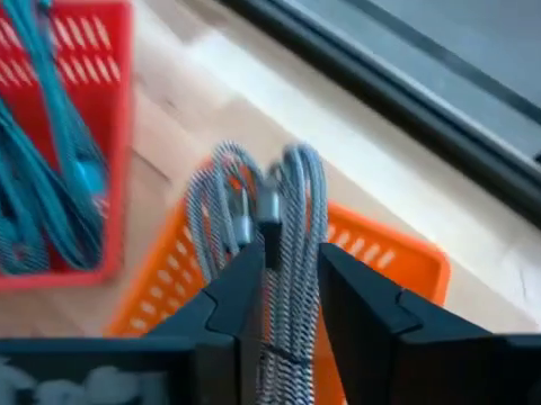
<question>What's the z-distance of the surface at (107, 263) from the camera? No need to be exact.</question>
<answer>14cm</answer>
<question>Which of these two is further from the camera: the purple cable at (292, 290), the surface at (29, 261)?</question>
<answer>no purple cable in this image</answer>
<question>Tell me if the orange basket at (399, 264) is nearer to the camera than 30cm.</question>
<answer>yes</answer>
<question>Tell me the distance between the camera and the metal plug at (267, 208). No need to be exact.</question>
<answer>13cm</answer>
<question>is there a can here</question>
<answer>no</answer>
